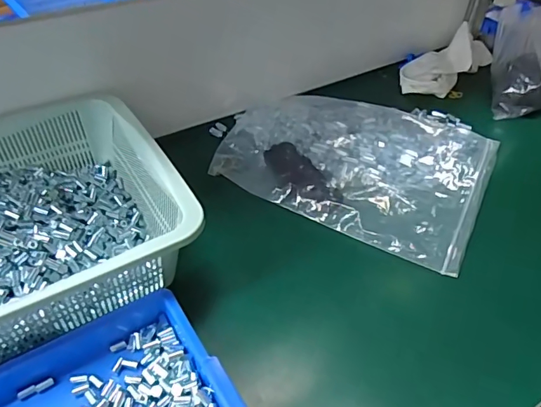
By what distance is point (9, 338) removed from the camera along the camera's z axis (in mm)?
453

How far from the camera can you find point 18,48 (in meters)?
0.687

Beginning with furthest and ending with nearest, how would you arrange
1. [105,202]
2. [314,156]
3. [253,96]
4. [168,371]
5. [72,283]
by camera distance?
[253,96]
[314,156]
[105,202]
[168,371]
[72,283]

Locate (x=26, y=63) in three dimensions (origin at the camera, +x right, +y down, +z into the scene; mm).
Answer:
(-383, -220, 719)

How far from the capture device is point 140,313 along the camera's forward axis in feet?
1.656

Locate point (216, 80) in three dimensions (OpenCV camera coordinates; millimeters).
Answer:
(-96, -217, 811)

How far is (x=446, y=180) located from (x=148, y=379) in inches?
19.29

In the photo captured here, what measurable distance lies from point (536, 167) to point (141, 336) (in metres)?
0.752

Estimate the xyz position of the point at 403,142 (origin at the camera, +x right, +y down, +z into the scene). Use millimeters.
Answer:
(219, -100, 754)

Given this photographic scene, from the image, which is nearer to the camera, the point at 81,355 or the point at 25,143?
the point at 81,355

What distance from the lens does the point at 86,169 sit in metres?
0.676

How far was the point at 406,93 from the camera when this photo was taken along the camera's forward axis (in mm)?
901

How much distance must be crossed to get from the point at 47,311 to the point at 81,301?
3.2 cm

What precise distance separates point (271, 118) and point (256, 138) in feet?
0.187

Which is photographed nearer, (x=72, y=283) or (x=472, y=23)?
(x=72, y=283)

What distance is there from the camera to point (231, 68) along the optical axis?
0.816 m

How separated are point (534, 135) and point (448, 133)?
0.715ft

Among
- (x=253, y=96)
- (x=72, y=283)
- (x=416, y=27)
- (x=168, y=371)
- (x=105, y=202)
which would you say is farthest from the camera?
(x=416, y=27)

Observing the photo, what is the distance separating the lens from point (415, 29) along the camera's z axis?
0.974m

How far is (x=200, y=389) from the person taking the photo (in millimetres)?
440

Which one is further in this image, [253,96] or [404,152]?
[253,96]

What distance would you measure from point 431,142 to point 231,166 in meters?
0.331

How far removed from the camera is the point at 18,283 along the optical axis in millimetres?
481
